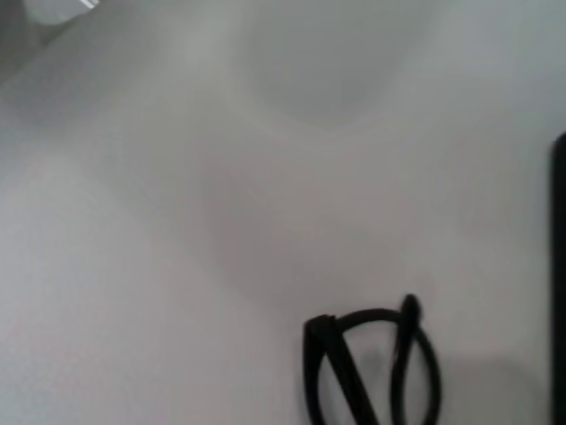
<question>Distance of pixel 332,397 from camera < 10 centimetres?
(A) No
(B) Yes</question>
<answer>A</answer>
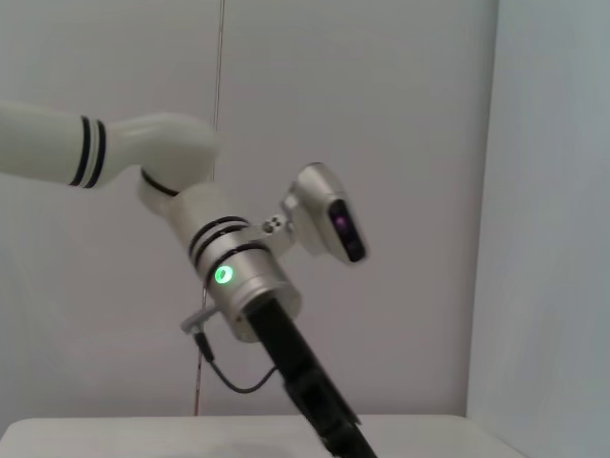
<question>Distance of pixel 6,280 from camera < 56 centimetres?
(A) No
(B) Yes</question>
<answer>A</answer>
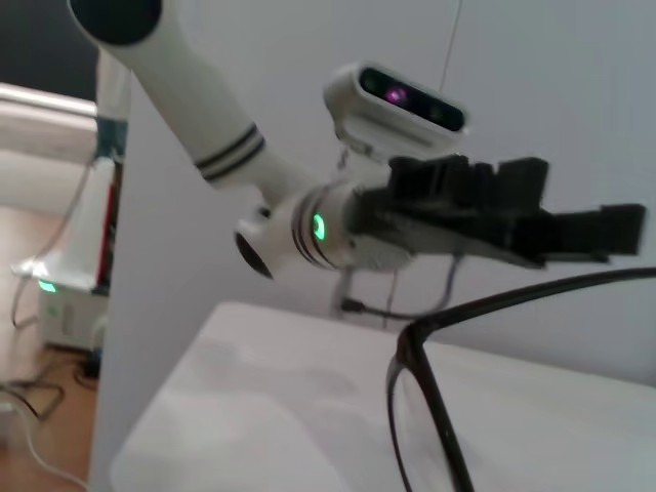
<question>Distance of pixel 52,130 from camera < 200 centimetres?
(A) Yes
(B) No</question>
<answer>B</answer>
